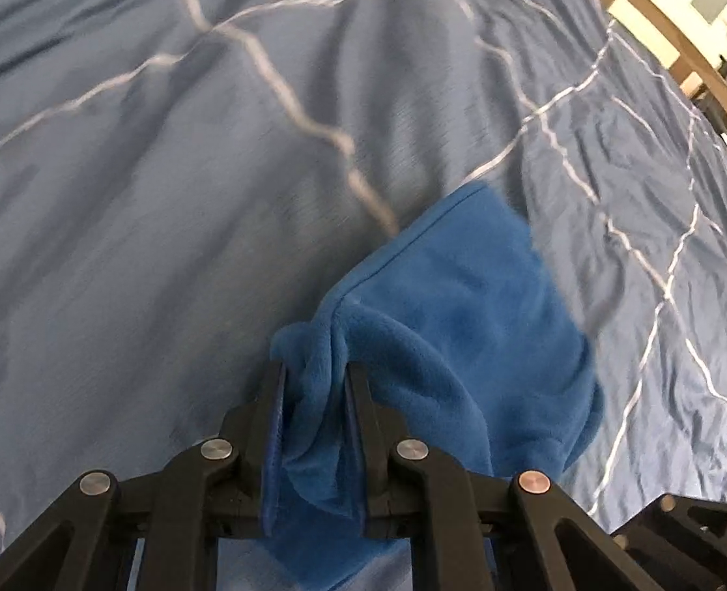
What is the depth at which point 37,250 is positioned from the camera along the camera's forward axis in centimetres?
17.7

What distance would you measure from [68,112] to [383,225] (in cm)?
24.9

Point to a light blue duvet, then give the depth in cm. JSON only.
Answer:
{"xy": [56, 156], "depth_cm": 19.8}

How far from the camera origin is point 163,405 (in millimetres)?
182

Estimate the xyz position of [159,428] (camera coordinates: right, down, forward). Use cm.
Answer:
(-10.2, 7.0, 17.7)

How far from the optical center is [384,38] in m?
0.345

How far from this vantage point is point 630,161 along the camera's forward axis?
486 millimetres

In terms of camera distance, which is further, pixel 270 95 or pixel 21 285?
pixel 270 95

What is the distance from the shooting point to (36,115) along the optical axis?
199 mm

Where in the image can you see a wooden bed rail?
(709, 78)

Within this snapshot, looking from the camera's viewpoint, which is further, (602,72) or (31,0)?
(602,72)

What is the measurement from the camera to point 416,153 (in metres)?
0.289

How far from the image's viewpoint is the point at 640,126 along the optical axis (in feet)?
1.786

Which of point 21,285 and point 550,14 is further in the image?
point 550,14

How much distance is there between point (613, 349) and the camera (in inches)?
13.42

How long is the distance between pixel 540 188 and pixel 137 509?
0.416 m

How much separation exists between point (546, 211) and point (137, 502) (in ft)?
1.322

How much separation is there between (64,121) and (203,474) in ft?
0.923

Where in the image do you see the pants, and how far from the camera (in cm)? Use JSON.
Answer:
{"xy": [455, 313], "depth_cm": 17.1}

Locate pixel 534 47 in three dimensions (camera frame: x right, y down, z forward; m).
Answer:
(0.278, -0.371, 0.492)
